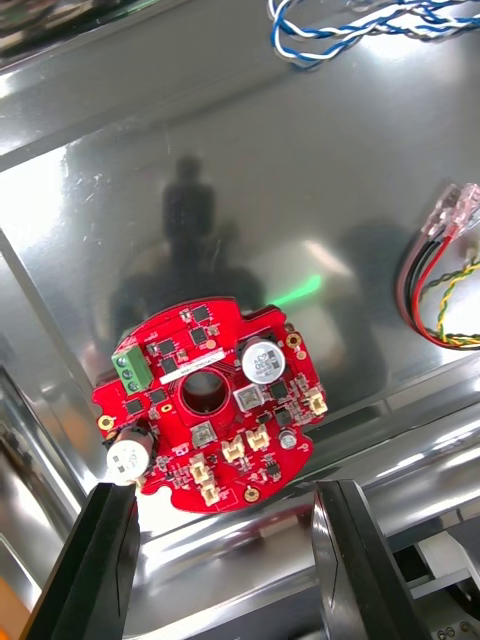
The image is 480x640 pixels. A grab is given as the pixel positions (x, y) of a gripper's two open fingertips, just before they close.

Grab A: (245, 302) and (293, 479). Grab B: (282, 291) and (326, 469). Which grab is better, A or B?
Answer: A

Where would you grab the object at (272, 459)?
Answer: [[87, 337], [157, 511]]

